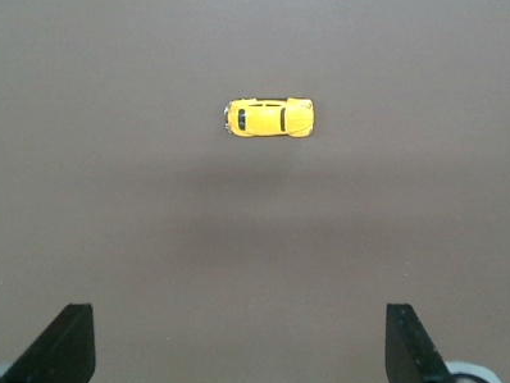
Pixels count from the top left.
In the end effector frame, what up/down move lines me up with the yellow beetle car? Roughly is fine. up 3 centimetres
Advance the TCP 23 centimetres along its approach direction: would it remain short of the yellow beetle car? yes
